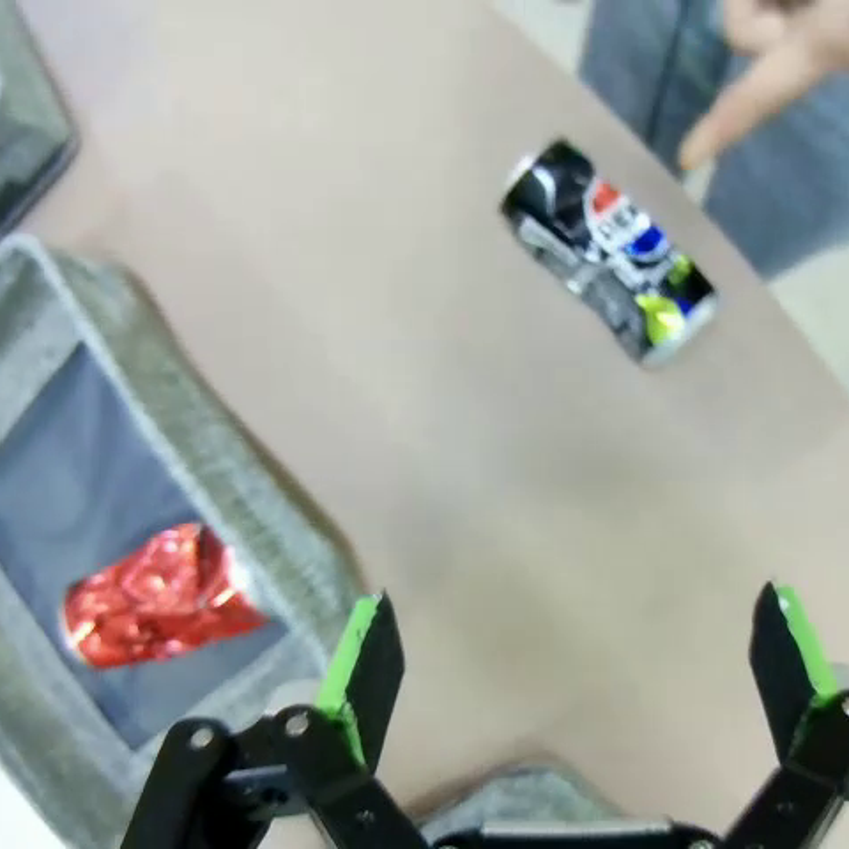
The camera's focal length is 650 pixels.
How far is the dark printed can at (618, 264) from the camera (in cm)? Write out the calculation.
Actual span ≈ 11.1 cm
Edges: (521, 165), (689, 336)
Span in the image = √((689 - 521)² + (336 - 165)²) = 240 px
Distance from the camera = focal length × actual span / span in the image = 650 × 11.1 / 240 = 30.1 cm
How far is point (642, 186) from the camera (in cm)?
33.4
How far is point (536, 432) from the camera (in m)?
0.329
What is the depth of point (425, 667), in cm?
32.3
